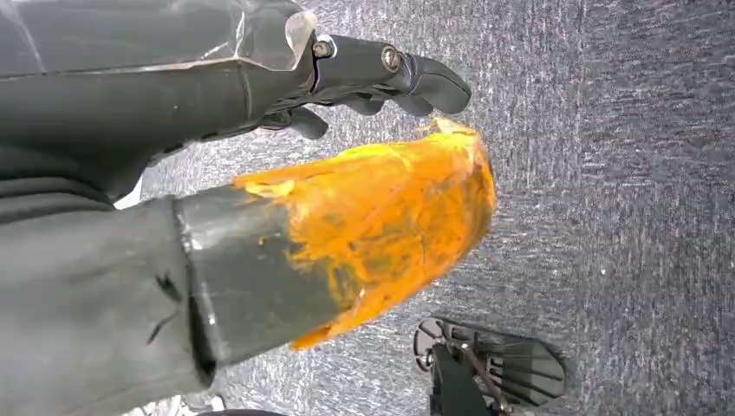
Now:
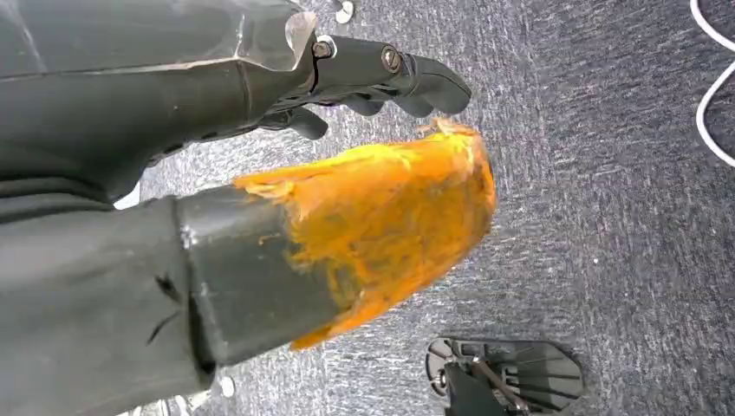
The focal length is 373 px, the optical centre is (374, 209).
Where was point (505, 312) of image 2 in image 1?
[502, 304]
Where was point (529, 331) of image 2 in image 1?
[521, 327]
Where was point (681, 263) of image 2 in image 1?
[690, 289]
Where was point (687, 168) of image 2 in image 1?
[722, 195]
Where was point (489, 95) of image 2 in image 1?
[528, 81]
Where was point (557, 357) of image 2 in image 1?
[544, 357]
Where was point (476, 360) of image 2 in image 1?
[464, 346]
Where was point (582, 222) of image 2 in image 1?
[598, 230]
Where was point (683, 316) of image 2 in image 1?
[678, 341]
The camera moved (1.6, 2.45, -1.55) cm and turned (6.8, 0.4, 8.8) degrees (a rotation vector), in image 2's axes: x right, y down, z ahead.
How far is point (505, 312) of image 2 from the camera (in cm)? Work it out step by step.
Match in image 1: (502, 304)
Lens distortion: small
Corrected for the turn = (502, 304) rotated by (-6.8, -0.4, -8.8) degrees = (520, 331)
Shift in y = 331 − 312 = 19 px
Pixels from centre = 331 − 209 = 122 px
Depth = (focal length × move down − pixels from centre × move ahead) / shift = (373 × 2.45 − 122 × (-1.55)) / 19 = (913.85 − (-189.1)) / 19 = 1102.95 / 19 = 58.1 cm
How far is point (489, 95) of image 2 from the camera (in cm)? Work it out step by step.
Match in image 1: (528, 81)
Lens distortion: small
Corrected for the turn = (528, 81) rotated by (-6.8, -0.4, -8.8) degrees = (502, 108)
Shift in x = 502 − 489 = 13 px
Pixels from centre = 502 − 374 = 128 px
Depth = (focal length × move right − pixels from centre × move ahead) / shift = (373 × 1.6 − 128 × (-1.55)) / 13 = (596.8 − (-198.4)) / 13 = 795.2 / 13 = 61.2 cm
